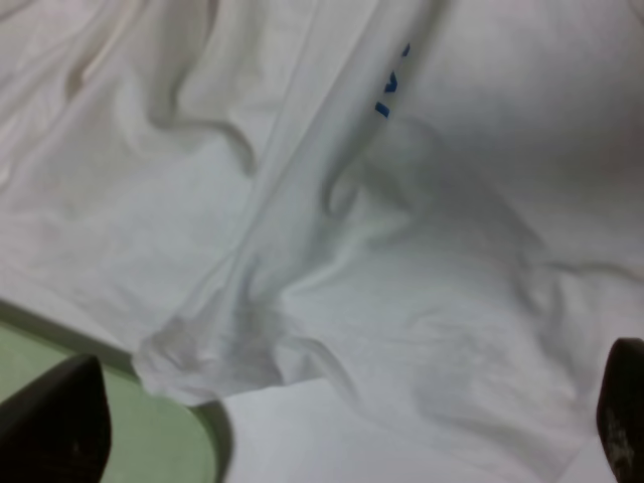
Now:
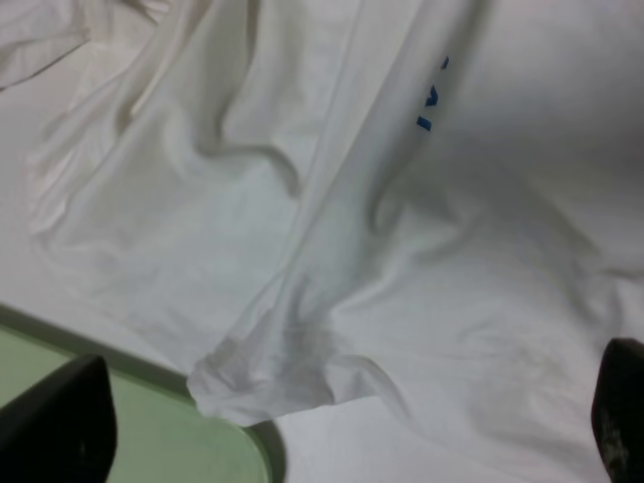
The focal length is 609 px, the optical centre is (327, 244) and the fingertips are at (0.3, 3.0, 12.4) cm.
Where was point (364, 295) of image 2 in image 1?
[315, 278]
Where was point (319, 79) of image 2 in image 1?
[279, 57]
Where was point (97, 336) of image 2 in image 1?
[38, 309]
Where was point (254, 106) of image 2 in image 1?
[211, 79]
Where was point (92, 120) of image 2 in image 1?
[40, 82]
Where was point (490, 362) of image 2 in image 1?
[436, 349]
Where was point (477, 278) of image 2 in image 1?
[426, 265]
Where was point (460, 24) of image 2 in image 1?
[423, 13]
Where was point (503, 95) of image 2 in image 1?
[461, 88]
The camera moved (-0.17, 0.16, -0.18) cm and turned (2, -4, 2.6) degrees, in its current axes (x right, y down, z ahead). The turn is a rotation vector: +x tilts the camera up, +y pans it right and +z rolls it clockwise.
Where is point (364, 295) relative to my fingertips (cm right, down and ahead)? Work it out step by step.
In image 1: (315, 278)
Lens distortion: small
Without the rotation = (315, 278) rotated by (-2, 4, -2.6) degrees = (360, 299)
Disparity in x = 360 - 364 = -4 px, too small to triangulate
Estimated depth ~ 28.2 cm
Right of the camera = (x - centre x) * depth / focal length = (364 - 327) * 28.2 / 609 = 1.7 cm
Down from the camera = (y - centre y) * depth / focal length = (295 - 244) * 28.2 / 609 = 2.4 cm
Offset = (right, down, depth) - fingertips = (1.7, 2.4, 28.2) - (0.3, 3.0, 12.4) = (1.4, -0.6, 15.8) cm
If I closed now, would that point be between the fingertips? no
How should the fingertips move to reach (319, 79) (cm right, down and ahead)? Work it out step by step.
In image 1: (279, 57)
Lens distortion: small
Without the rotation = (279, 57) rotated by (-2, 4, -2.6) degrees = (314, 82)
Disparity in x = 314 - 319 = -5 px, too small to triangulate
Estimated depth ~ 29.6 cm
Right of the camera = (x - centre x) * depth / focal length = (319 - 327) * 29.6 / 609 = -0.4 cm
Down from the camera = (y - centre y) * depth / focal length = (79 - 244) * 29.6 / 609 = -8.0 cm
Offset = (right, down, depth) - fingertips = (-0.4, -8.0, 29.6) - (0.3, 3.0, 12.4) = (-0.7, -11.0, 17.2) cm
If I closed now, would that point be between the fingertips? no
